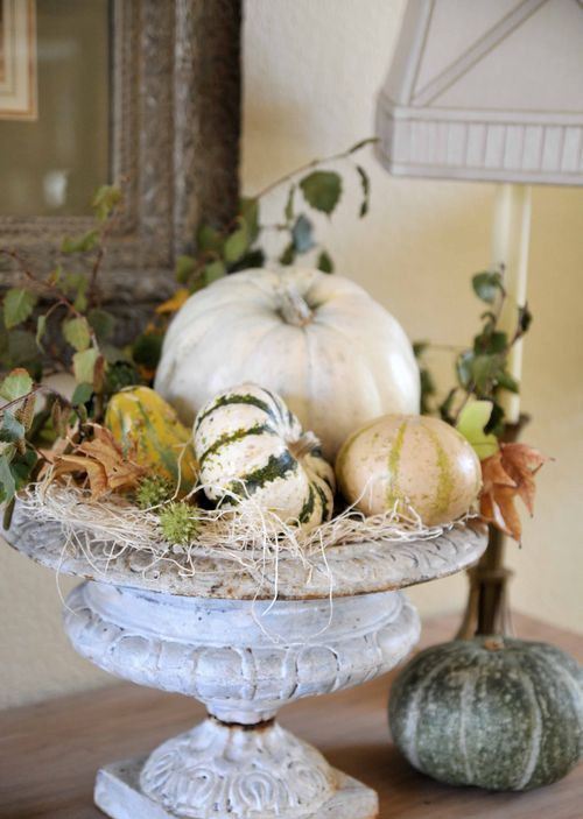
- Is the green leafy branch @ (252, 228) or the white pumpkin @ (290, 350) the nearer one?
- the white pumpkin
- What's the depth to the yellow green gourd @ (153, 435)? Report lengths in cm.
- approximately 124.9 cm
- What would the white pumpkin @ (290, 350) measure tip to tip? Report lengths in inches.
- approximately 7.1 in
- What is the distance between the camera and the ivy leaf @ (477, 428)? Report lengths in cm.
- approximately 132.6 cm
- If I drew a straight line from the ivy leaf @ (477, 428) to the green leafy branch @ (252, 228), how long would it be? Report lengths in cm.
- approximately 28.6 cm
